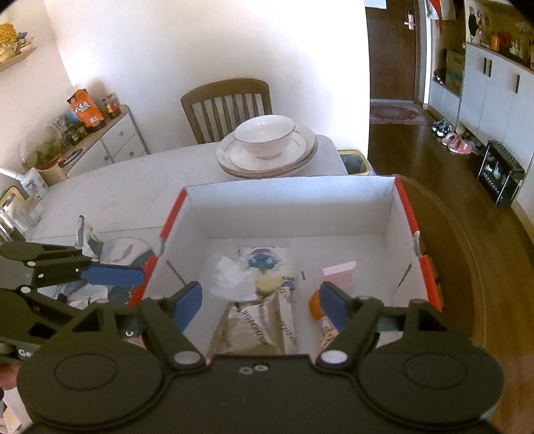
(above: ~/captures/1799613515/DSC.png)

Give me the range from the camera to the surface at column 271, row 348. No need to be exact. I'd say 9in.
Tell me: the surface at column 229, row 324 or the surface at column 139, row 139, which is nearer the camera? The surface at column 229, row 324 is closer to the camera.
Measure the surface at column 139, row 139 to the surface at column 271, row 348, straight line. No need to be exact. Roughly 57in in a straight line.
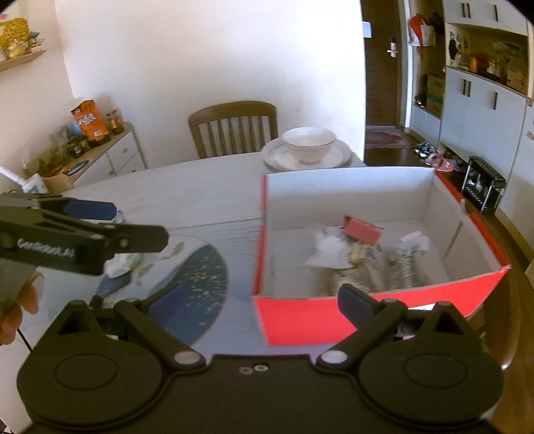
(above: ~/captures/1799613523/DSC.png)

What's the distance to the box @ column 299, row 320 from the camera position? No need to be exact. That's 9in.
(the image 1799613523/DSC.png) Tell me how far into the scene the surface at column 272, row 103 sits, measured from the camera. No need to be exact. The surface at column 272, row 103 sits about 46in away.
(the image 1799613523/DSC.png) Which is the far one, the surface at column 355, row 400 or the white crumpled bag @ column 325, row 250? The white crumpled bag @ column 325, row 250, it's more distant.
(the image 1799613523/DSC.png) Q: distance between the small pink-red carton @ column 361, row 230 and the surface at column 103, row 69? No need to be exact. The distance is about 59in.
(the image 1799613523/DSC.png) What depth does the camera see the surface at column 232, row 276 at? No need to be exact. 14in from the camera.
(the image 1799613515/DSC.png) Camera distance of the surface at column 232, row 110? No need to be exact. About 45in.
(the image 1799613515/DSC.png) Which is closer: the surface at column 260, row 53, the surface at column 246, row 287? It's the surface at column 246, row 287.
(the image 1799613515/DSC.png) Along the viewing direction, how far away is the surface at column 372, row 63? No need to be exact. Estimated at 82in.
